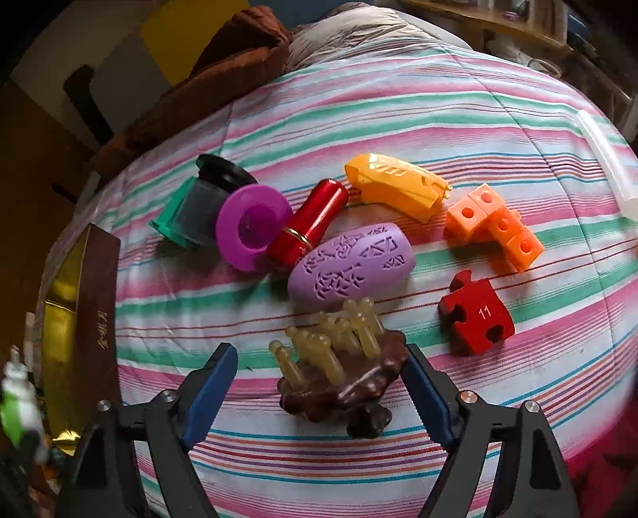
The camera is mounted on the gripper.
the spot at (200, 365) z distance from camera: 15.9 centimetres
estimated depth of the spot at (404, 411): 11.6 centimetres
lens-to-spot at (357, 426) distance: 10.0 centimetres
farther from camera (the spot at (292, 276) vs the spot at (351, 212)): the spot at (351, 212)
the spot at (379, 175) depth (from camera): 14.3 centimetres
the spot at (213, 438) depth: 13.7 centimetres
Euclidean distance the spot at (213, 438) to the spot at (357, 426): 11.0 centimetres
